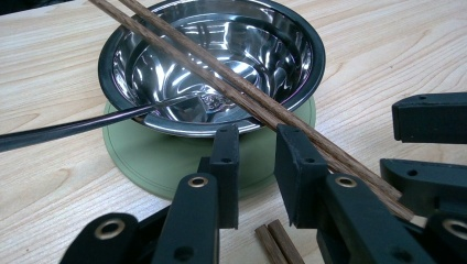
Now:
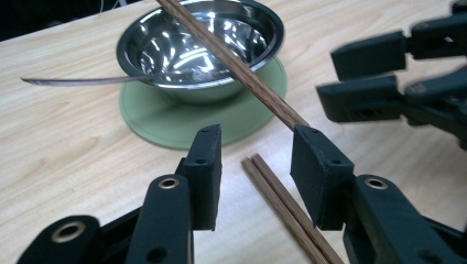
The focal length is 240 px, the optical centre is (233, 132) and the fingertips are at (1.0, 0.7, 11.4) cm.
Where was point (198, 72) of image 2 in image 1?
[206, 95]
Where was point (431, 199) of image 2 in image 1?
out of view
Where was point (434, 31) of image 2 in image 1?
out of view
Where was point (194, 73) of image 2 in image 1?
[200, 97]
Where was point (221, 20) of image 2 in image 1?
[239, 26]
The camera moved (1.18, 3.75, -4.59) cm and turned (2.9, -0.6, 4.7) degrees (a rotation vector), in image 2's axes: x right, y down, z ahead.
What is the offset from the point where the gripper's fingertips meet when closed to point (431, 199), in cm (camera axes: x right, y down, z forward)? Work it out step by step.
In image 1: out of view, so can't triangulate
Estimated depth ≈ 15.3 cm
Right of the camera ≈ 12.7 cm
Down from the camera ≈ 4.4 cm
From the fingertips = (right, down, depth) - fingertips = (12.7, 4.4, 15.3) - (1.0, 0.7, 11.4) = (11.7, 3.7, 3.9) cm
Between the fingers? no
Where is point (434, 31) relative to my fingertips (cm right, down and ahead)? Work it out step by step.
In image 1: out of view, so can't triangulate
Estimated depth ≈ 12.9 cm
Right of the camera = (x - centre x) × depth / focal length = (434 - 233) × 12.9 / 240 = 10.8 cm
Down from the camera = (y - centre y) × depth / focal length = (31 - 132) × 12.9 / 240 = -5.4 cm
From the fingertips = (right, down, depth) - fingertips = (10.8, -5.4, 12.9) - (1.0, 0.7, 11.4) = (9.8, -6.1, 1.5) cm
Between the fingers? no
